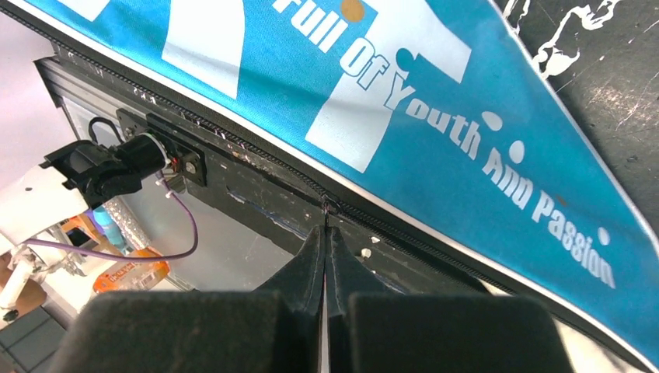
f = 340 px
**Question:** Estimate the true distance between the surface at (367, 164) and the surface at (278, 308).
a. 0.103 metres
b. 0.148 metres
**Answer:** a

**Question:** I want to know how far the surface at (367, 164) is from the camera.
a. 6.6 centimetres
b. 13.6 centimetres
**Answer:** b

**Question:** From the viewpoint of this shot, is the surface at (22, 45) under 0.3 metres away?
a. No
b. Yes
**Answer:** a

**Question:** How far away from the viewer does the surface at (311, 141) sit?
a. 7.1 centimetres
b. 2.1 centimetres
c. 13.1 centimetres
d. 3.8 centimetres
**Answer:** c

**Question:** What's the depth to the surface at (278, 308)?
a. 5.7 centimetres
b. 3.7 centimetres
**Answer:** b

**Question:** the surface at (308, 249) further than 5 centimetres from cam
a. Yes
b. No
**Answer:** a

